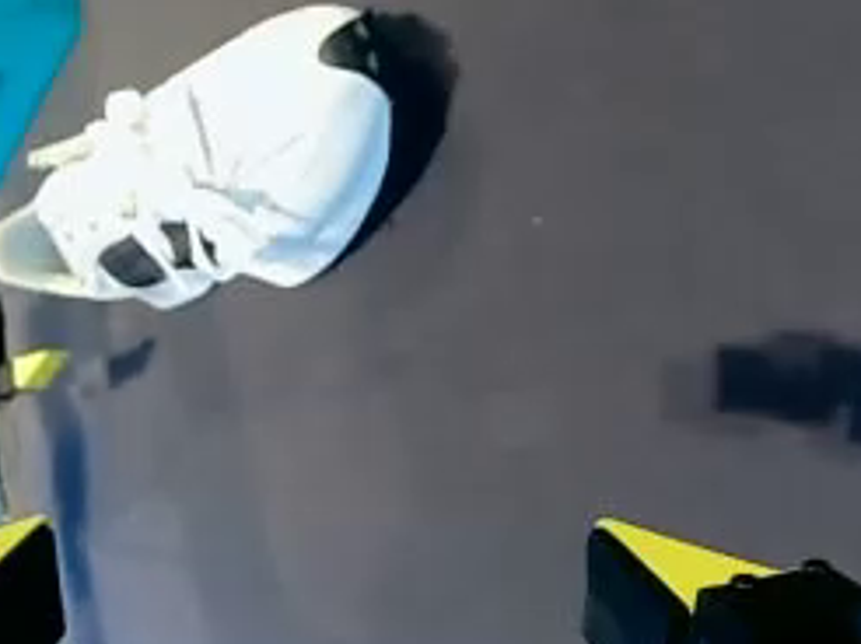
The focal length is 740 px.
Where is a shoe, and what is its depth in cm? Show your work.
Position in the image: (211, 176)
Edge pixels: (154, 90), (242, 273)
Size in pixels = √((242 - 154)² + (273 - 90)²) = 203 px
True size ≈ 9.4 cm
Depth = focal length · true size / size in pixels = 740 · 9.4 / 203 = 34.3 cm
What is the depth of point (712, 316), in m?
0.211
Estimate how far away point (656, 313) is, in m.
0.227
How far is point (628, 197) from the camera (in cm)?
23.4
